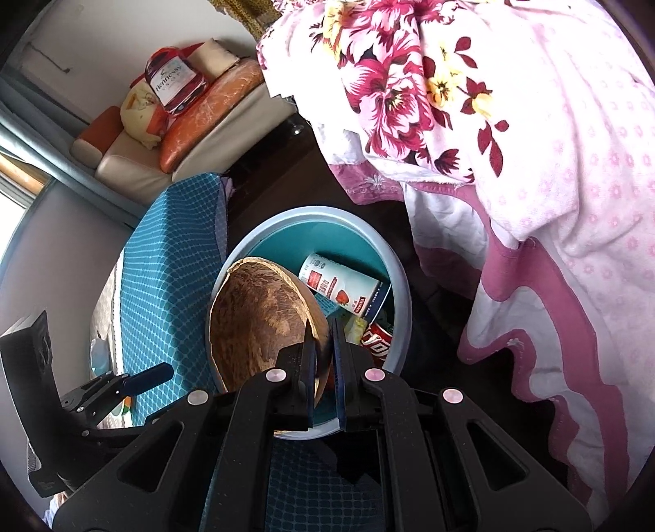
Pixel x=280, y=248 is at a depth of 12.3 inches.
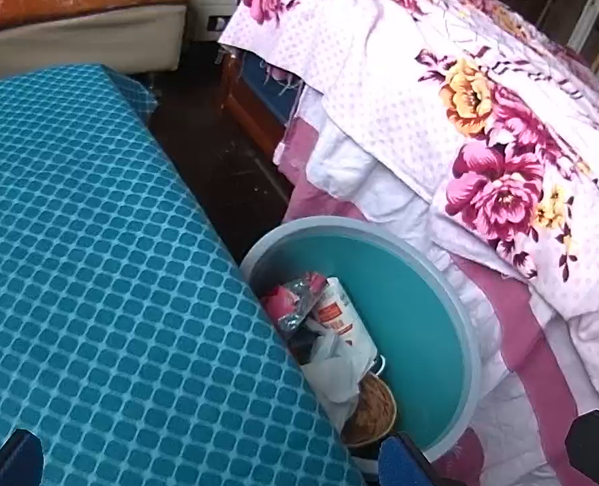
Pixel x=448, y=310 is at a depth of 15.5 inches.
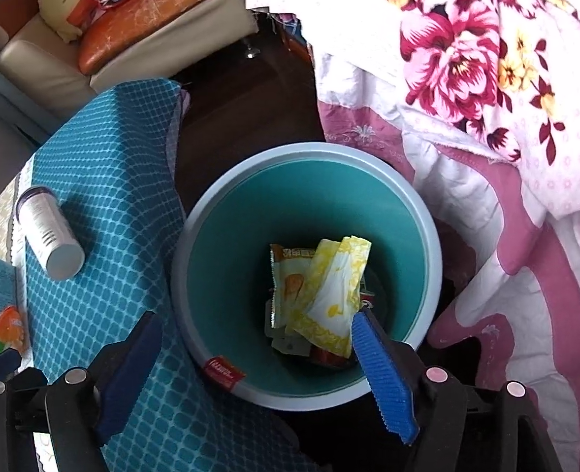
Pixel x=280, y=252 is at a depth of 15.7 inches.
